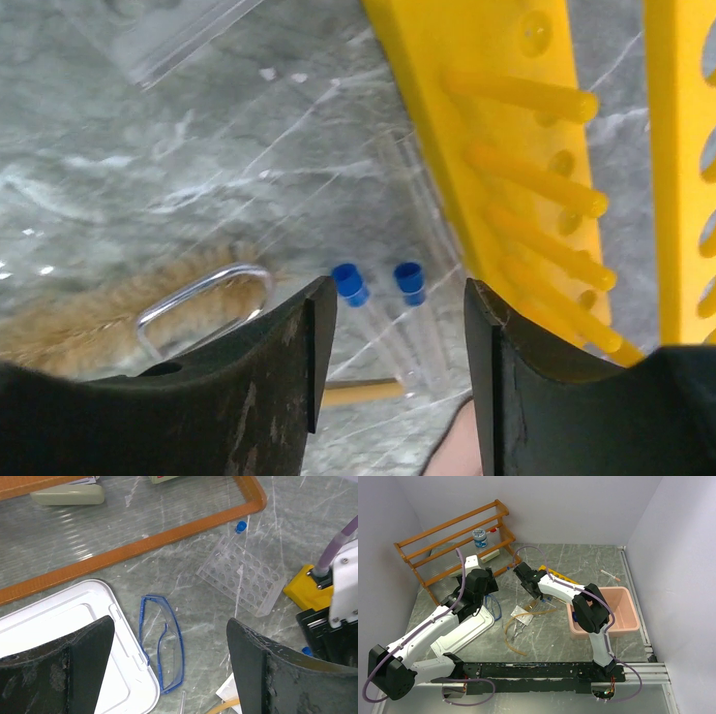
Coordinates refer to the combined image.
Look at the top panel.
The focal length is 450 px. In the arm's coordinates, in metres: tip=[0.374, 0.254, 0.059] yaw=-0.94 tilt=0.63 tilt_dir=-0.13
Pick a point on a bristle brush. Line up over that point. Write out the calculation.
Bristle brush: at (104, 308)
Where the gripper would land: (349, 231)
Offset right in the picture: about -0.090 m
Offset up in the picture: about -0.006 m
Picture right, in the arm's axes = (cos(yaw), sin(yaw)) = (cos(-0.94), sin(-0.94)) = (0.590, -0.808)
Picture up, in the arm's axes = (-sin(yaw), cos(yaw)) = (0.808, 0.590)
Move = offset right * picture right + offset up * picture up = -0.090 * (0.590, -0.808) + (-0.006) * (0.808, 0.590) = (-0.058, 0.069) m
Target = tip + move = (0.374, 0.254) + (-0.058, 0.069) = (0.316, 0.323) m
Distance to move = sqrt((-0.058)^2 + 0.069^2) = 0.090 m
Lined up already (within 0.02 m)? 0.090 >= 0.02, so no
